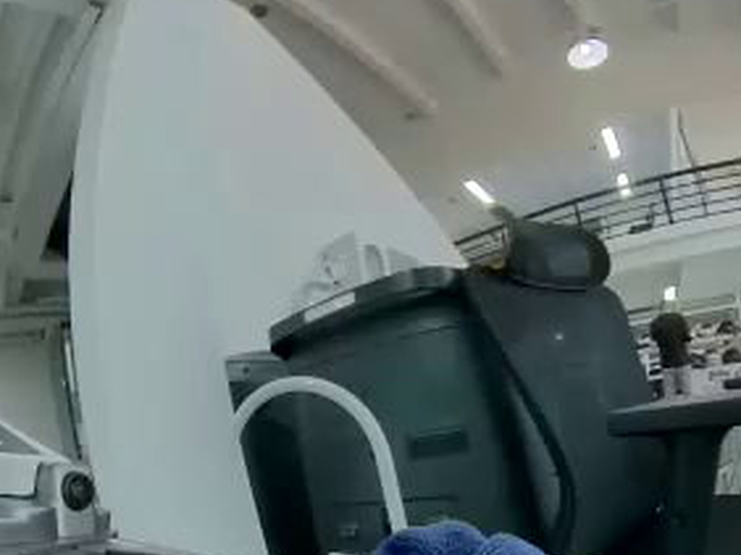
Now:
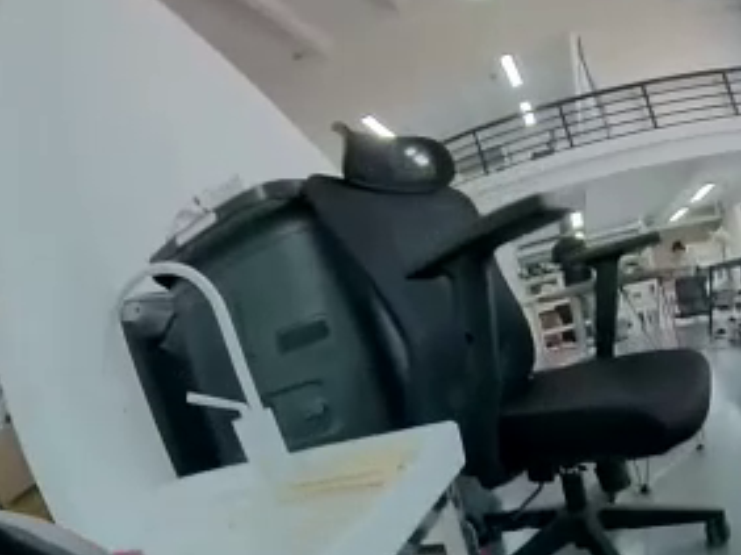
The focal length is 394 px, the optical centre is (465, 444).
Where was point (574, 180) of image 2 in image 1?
[671, 255]
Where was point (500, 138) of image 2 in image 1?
[600, 210]
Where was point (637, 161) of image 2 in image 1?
[736, 240]
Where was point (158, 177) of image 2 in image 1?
[272, 225]
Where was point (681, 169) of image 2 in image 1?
out of view
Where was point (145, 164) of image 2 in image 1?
[260, 210]
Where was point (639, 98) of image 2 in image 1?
[740, 175]
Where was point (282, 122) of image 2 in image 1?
[393, 181]
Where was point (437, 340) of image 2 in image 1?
[596, 474]
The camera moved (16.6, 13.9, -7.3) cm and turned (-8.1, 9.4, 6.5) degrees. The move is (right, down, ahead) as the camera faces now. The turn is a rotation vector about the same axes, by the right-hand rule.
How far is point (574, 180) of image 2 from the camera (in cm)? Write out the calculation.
Match in image 1: (671, 255)
Lens distortion: too large to triangulate
Depth ≈ 440.3 cm
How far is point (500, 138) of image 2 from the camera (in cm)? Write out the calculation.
Match in image 1: (600, 210)
Lens distortion: too large to triangulate
Depth ≈ 458.6 cm
